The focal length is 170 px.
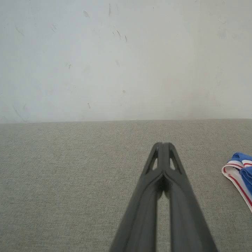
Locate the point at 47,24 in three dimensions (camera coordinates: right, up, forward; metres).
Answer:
(-0.209, 0.276, 0.510)

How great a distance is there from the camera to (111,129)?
16.58 inches

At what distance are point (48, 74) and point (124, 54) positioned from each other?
24.5cm

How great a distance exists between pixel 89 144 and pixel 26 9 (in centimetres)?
41.4

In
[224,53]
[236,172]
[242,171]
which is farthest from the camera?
[224,53]

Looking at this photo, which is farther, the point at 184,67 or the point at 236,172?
the point at 184,67

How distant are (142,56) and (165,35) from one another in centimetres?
8.8

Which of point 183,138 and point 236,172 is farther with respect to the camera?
point 183,138

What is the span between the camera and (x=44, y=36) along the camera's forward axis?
53.0cm

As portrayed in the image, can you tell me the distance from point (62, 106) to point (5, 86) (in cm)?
18.6

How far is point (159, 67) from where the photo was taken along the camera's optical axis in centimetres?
50.4

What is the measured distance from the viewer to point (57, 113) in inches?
25.79

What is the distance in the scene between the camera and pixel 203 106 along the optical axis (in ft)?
1.757

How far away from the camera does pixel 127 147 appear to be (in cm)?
34.4

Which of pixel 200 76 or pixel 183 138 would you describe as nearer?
pixel 183 138

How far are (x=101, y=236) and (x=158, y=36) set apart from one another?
46.9cm

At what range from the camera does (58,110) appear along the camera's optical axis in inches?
25.61

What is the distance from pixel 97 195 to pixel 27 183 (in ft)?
0.375

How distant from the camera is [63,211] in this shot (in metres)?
0.240

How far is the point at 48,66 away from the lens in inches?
22.58

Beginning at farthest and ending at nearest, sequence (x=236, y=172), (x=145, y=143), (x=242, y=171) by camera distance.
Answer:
(x=145, y=143)
(x=236, y=172)
(x=242, y=171)

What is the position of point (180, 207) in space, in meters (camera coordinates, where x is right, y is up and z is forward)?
(0.020, -0.031, 0.062)

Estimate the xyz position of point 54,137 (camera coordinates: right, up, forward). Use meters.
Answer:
(-0.151, -0.024, 0.418)
